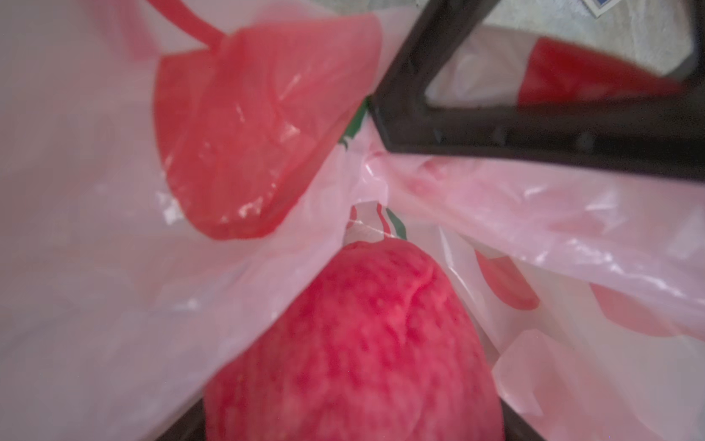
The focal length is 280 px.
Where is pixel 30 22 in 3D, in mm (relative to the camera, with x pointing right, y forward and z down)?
(-104, 94, -60)

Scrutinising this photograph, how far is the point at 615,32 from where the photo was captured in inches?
7.28

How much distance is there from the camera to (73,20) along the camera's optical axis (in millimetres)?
98

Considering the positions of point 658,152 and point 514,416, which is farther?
point 514,416

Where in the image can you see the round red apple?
(353, 361)

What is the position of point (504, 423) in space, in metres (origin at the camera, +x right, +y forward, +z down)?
(0.038, 0.069, 0.047)

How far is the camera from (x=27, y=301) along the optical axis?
0.269 feet

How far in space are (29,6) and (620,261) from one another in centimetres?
18.0

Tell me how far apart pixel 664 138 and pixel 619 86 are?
10mm

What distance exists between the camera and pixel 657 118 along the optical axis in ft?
0.138

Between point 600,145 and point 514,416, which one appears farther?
point 514,416

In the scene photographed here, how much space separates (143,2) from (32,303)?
99 mm

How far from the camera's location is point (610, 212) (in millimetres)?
56

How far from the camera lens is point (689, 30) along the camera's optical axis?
21.1 cm

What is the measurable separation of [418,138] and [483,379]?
5.6 cm

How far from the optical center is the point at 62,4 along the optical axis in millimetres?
97

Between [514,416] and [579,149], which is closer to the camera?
[579,149]

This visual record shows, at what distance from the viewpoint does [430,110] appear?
6.7 cm
